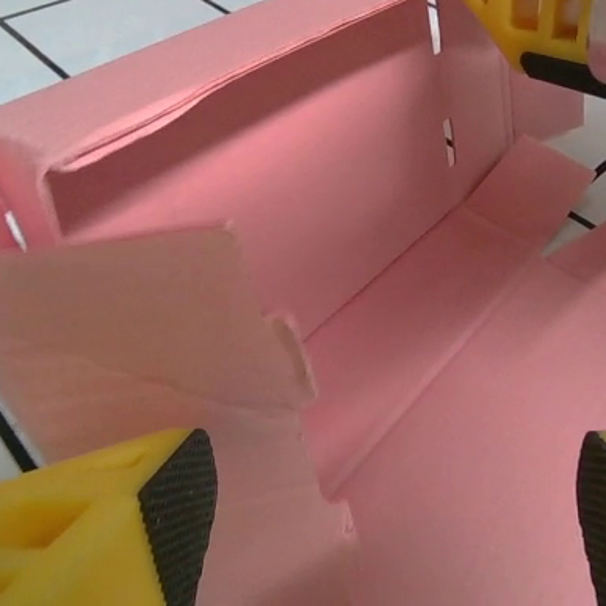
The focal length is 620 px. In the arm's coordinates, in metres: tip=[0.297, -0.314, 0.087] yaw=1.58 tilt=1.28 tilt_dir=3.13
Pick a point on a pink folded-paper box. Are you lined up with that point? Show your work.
Pink folded-paper box: at (284, 127)
Going straight down, the gripper lands: below the image
Offset right in the image: about -0.031 m
Offset up in the image: about 0.105 m
Image right, in the arm's axes = (cos(yaw), sin(yaw)) = (cos(1.58), sin(1.58)) = (-0.009, 1.000)
Image up, in the arm's axes = (-sin(yaw), cos(yaw)) = (-1.000, -0.009)
Move = offset right * image right + offset up * image up = -0.031 * (-0.009, 1.000) + 0.105 * (-1.000, -0.009) = (-0.105, -0.032) m
New position = tip + move = (0.297, -0.314) + (-0.105, -0.032) = (0.192, -0.346) m
Length of the move = sqrt((-0.105)^2 + (-0.032)^2) = 0.110 m
Lined up (within 0.02 m)? 0.110 >= 0.02, so no
